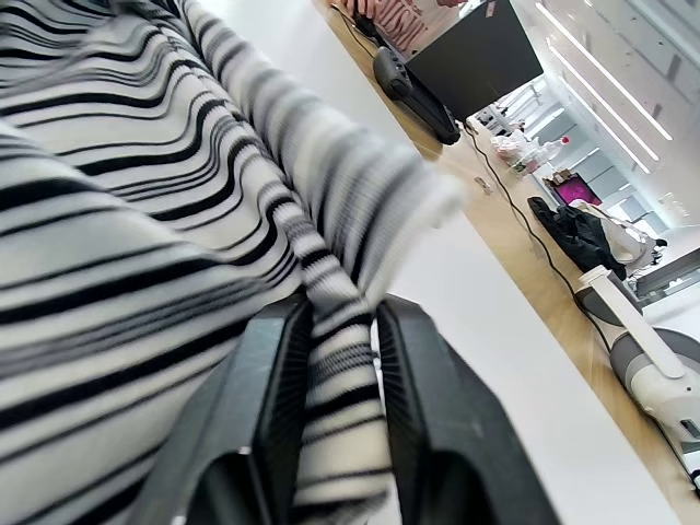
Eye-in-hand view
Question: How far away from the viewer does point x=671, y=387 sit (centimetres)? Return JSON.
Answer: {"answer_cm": 40.6}

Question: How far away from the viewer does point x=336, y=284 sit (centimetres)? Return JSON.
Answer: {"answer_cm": 8.9}

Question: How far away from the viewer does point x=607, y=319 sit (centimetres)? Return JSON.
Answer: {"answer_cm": 58.5}

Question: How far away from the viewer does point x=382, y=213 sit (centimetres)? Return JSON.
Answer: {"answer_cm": 9.2}

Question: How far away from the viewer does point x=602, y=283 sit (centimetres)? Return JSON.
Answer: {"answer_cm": 54.2}

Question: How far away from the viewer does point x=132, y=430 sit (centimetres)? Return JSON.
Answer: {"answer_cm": 7.4}

